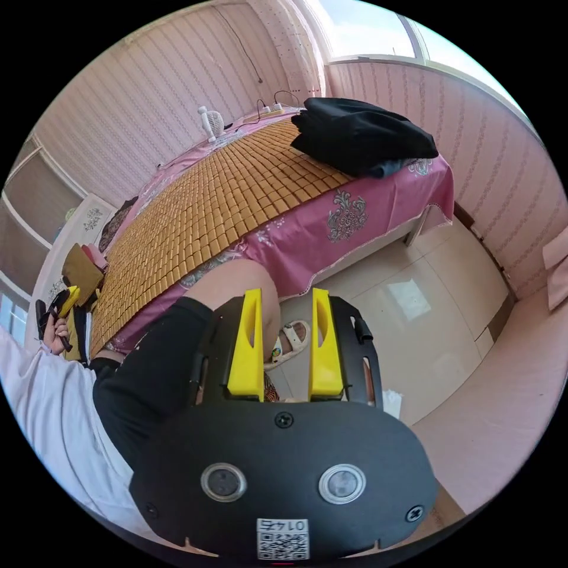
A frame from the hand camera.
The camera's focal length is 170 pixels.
Input: Pick the nearer of the floor at (414, 307) and the spot at (275, 406).
Output: Weighing the floor at (414, 307) against the spot at (275, 406) for camera distance, the nearer is the spot at (275, 406).
Input: Tell me: the spot at (349, 250) or the spot at (169, 279), which is nearer the camera?
Output: When the spot at (349, 250) and the spot at (169, 279) are compared by distance to the camera, the closer is the spot at (169, 279).
Input: Depth reading at the spot at (378, 311)?
Output: From the look of it, the spot at (378, 311) is 25.6 in from the camera.
Input: Give the 3D distance separating the floor at (414, 307) and the spot at (349, 250).
Output: The real-world distance between the floor at (414, 307) and the spot at (349, 250) is approximately 17.4 in.
